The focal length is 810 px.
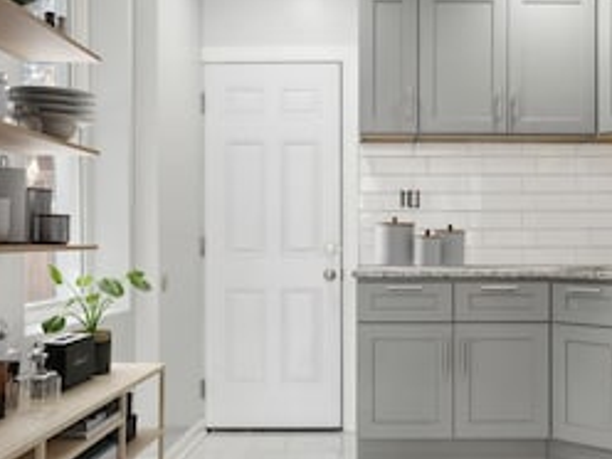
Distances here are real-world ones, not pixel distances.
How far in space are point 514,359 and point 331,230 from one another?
129cm

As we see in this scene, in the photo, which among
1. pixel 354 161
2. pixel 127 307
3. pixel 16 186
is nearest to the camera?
pixel 16 186

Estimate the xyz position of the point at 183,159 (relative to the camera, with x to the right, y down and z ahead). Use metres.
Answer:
(-0.62, -0.36, 4.28)

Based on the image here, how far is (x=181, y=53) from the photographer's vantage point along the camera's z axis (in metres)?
4.24

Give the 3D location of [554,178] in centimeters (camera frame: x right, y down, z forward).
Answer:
(140, -28, 443)

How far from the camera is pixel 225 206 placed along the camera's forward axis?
466 centimetres

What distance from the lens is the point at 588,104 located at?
413 centimetres

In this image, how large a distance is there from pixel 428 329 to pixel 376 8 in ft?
5.53

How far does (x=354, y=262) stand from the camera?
15.0 feet

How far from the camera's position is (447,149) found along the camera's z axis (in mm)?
4495

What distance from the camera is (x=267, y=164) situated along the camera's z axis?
466 centimetres

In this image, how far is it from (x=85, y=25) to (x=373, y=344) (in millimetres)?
1985

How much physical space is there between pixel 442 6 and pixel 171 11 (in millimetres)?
1375

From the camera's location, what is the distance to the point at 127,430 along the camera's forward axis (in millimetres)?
2710

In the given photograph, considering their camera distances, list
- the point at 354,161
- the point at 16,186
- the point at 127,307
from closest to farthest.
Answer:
the point at 16,186, the point at 127,307, the point at 354,161

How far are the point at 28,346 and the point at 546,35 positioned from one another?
9.74 ft

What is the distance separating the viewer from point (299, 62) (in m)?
4.63

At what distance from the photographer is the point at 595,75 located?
413cm

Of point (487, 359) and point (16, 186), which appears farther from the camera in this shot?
point (487, 359)

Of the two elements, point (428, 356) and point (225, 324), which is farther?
point (225, 324)

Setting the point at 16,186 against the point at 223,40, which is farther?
the point at 223,40

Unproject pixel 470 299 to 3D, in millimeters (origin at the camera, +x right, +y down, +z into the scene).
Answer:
(816, 346, 3926)

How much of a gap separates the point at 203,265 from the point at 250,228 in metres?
0.33
